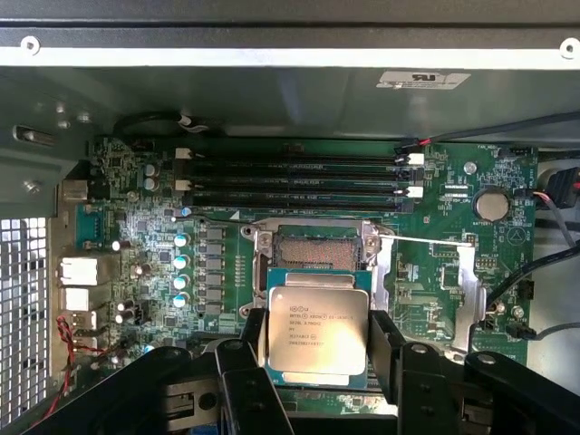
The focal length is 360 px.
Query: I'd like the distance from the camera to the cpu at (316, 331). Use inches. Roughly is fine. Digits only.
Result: 6
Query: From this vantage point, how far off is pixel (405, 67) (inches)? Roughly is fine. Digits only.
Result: 4
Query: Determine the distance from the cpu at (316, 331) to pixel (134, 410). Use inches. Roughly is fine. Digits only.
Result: 3
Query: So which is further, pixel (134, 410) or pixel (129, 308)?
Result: pixel (129, 308)
